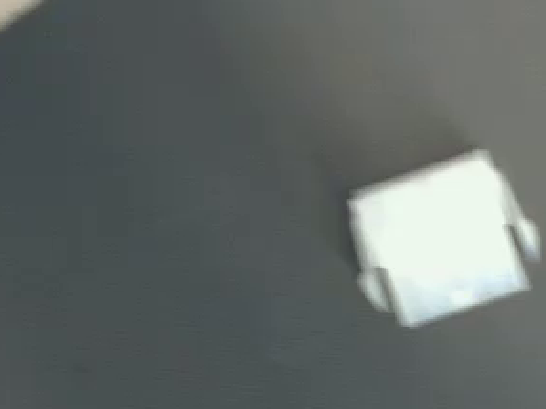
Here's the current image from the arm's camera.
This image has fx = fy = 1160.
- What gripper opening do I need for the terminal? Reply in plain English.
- About 31mm.
